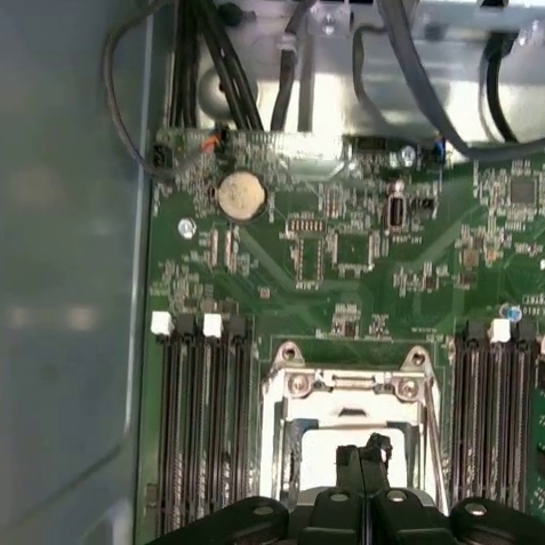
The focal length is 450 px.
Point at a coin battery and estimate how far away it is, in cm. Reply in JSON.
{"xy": [242, 195], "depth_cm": 19.2}
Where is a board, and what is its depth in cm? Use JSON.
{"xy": [345, 271], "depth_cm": 19.8}
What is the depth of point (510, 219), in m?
0.20
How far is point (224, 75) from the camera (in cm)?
20.9
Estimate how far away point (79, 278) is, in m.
0.15
